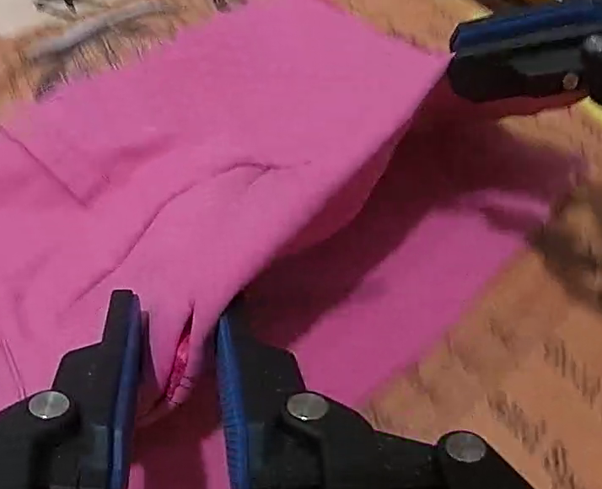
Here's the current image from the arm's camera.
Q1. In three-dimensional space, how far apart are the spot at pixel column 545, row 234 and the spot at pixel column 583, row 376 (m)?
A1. I'd say 0.069 metres.

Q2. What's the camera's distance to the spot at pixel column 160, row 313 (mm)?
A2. 120 millimetres, roughly.

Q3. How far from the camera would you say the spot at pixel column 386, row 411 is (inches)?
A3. Estimated at 6.0 inches.

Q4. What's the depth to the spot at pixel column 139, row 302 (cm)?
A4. 11.4 centimetres, roughly.

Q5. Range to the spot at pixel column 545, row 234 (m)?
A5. I'd estimate 0.202 metres.

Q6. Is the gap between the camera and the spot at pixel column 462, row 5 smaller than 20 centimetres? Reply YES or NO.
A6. NO

